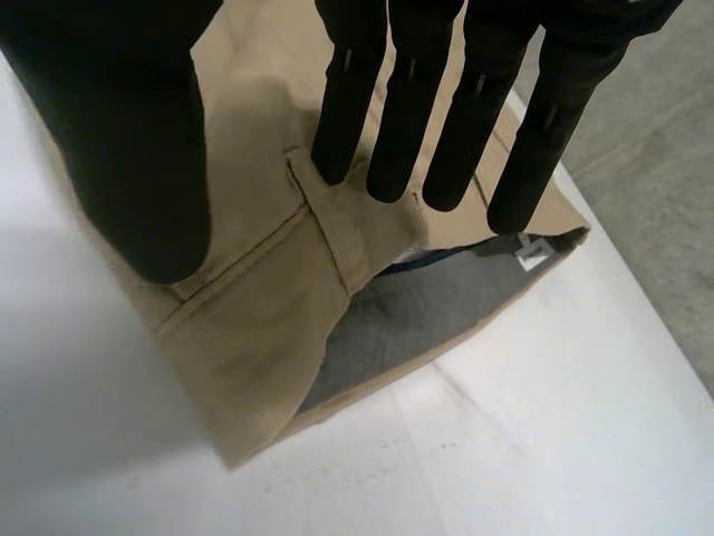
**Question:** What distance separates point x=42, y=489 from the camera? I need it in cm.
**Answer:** Point x=42, y=489 sits about 9.6 centimetres away.

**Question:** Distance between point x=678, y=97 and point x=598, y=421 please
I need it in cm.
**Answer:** My estimate is 45.3 centimetres.

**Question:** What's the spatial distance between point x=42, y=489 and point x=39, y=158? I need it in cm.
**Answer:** It comes to 9.3 centimetres.

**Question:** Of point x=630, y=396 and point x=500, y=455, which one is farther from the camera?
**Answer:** Probably point x=630, y=396.

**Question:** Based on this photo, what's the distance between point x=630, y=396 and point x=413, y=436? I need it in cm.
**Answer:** Straight line: 26.4 centimetres.

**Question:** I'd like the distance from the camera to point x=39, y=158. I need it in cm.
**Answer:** It's about 13.2 centimetres away.

